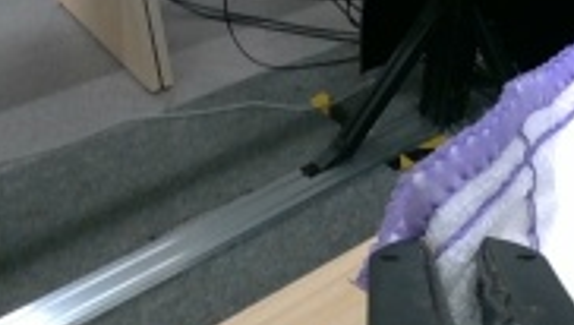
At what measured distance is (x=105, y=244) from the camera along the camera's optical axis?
4.275 ft

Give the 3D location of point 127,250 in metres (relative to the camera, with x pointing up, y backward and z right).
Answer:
(-0.163, -1.292, -0.284)

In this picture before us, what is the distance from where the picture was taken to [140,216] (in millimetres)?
1355

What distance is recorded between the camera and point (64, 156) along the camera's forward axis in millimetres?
1493

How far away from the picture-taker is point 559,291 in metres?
0.08

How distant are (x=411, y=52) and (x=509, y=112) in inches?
51.46

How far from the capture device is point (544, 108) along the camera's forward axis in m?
0.12

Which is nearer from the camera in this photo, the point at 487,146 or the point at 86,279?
the point at 487,146

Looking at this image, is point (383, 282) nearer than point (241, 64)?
Yes

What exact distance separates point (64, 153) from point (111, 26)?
35.7 cm

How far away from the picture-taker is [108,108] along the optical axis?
161.4 cm

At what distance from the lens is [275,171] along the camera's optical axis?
144.2 centimetres

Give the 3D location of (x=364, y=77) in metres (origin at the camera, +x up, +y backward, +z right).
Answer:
(0.189, -1.561, 0.177)

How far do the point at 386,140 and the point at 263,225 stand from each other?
0.36 meters

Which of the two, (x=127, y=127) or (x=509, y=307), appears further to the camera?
(x=127, y=127)

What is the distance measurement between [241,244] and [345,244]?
19.3 cm

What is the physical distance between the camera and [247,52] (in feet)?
5.82

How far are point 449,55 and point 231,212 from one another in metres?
0.54

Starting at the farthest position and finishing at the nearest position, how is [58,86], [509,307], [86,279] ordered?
[58,86]
[86,279]
[509,307]

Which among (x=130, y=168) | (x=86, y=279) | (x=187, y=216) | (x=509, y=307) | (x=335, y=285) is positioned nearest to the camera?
(x=509, y=307)

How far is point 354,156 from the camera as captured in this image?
4.780ft

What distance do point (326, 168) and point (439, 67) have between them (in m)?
0.32

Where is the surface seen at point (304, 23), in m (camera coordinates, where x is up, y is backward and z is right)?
(0.364, -1.889, 0.054)
